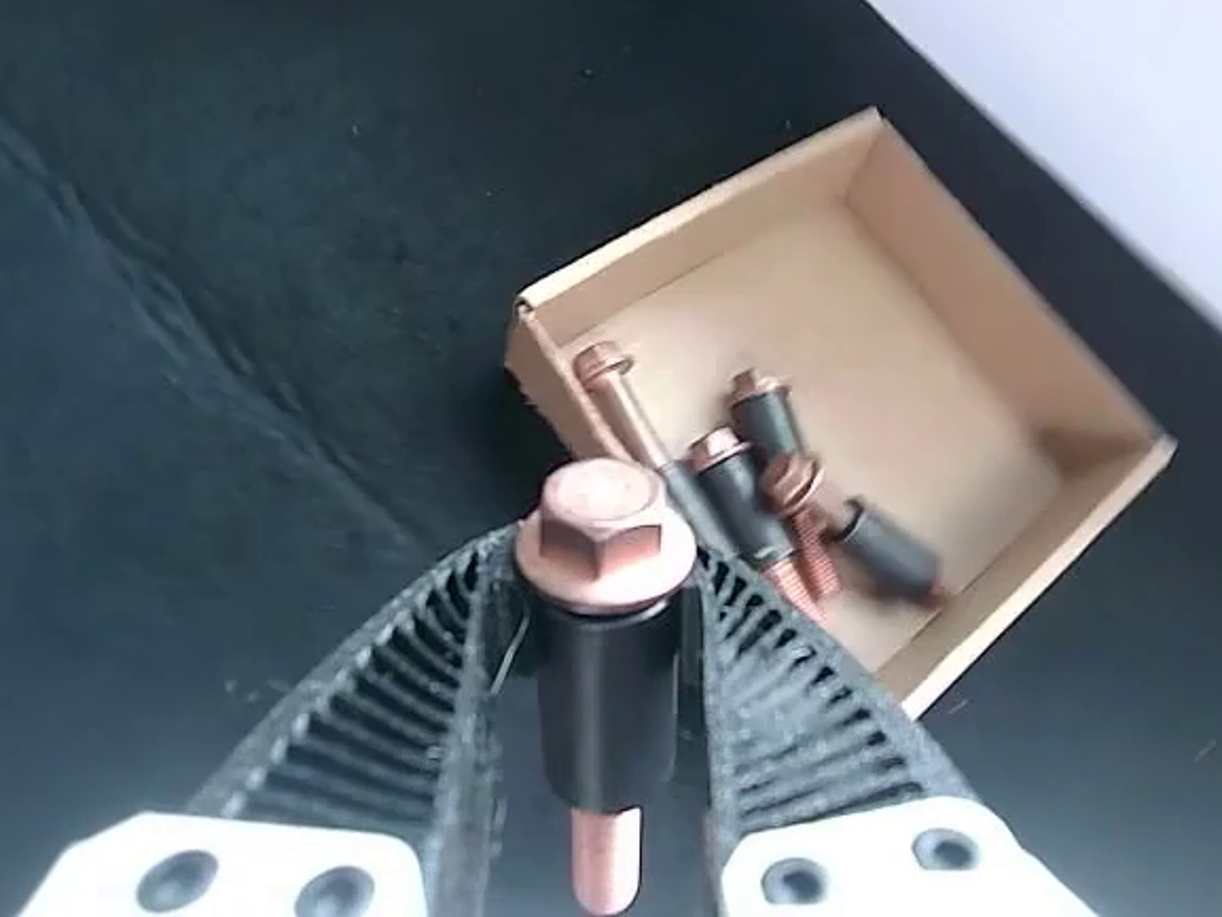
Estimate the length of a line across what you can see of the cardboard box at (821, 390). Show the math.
Actual size ≈ 16.0 cm
Endpoints: (664, 213), (1019, 612)
Size in pixels = √((1019 − 664)² + (612 − 213)²) = 534 px
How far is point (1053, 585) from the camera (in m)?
0.345
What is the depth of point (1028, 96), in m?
0.422
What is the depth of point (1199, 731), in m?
0.337
